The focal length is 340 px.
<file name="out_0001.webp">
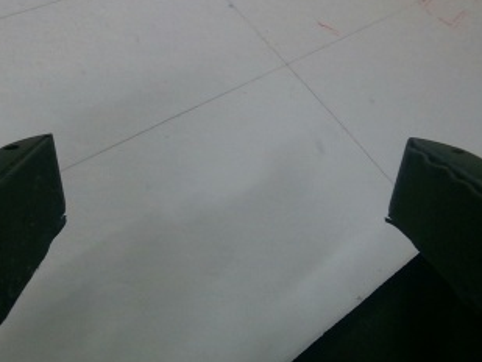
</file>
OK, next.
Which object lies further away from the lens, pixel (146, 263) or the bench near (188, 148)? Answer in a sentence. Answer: The bench near (188, 148) is deeper.
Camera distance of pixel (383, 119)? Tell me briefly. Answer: Somewhere near 7.1 inches.
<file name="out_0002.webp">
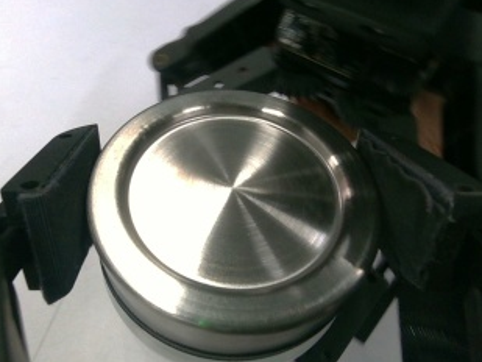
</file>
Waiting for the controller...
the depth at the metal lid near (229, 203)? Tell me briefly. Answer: 3.2 inches from the camera.
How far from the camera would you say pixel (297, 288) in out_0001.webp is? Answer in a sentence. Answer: I'd say 5.2 inches.
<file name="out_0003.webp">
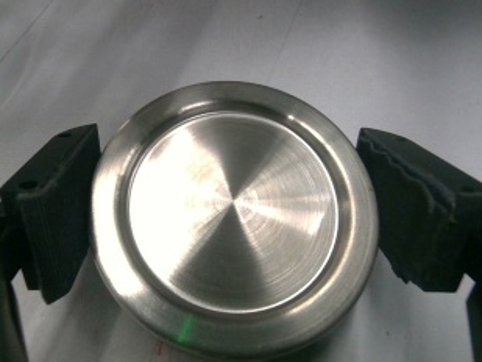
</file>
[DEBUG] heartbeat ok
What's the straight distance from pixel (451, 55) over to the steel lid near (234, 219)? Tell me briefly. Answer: Estimated: 4.8 inches.
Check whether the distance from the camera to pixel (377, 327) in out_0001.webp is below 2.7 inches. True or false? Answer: False.
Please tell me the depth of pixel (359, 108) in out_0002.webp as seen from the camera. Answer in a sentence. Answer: It's roughly 4.5 inches from the lens.
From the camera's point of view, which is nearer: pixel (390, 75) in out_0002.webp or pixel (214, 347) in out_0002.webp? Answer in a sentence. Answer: Pixel (214, 347) in out_0002.webp sits closer.
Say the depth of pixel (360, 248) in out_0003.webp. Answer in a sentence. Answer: It's 3.1 inches away.
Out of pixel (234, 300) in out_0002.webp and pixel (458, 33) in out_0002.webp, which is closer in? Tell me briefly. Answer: Pixel (234, 300) in out_0002.webp, I think.
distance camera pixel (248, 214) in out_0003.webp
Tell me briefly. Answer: Roughly 3.1 inches.
